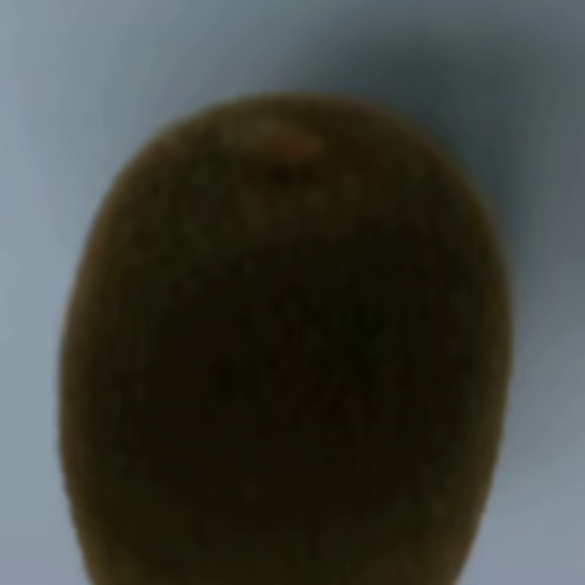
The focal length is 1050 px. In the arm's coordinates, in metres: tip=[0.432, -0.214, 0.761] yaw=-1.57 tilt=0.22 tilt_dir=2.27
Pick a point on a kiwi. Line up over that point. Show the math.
Kiwi: pixel (285, 341)
Going straight down, the gripper lands at: (313, 442)
Offset right in the picture ≈ -0.004 m
Offset up in the picture ≈ 0.012 m
Picture right, in the arm's axes = (cos(yaw), sin(yaw)) = (cos(-1.57), sin(-1.57)) = (0.001, -1.000)
Picture up, in the arm's axes = (-sin(yaw), cos(yaw)) = (1.000, 0.001)
Move = offset right · picture right + offset up · picture up = -0.004 · (0.001, -1.000) + 0.012 · (1.000, 0.001) = (0.012, 0.004) m
Target = tip + move = (0.432, -0.214) + (0.012, 0.004) = (0.444, -0.210) m
Distance to move = √(0.012² + 0.004²) = 0.013 m
Lined up before the move (within 0.02 m)? 0.013 < 0.02, so yes
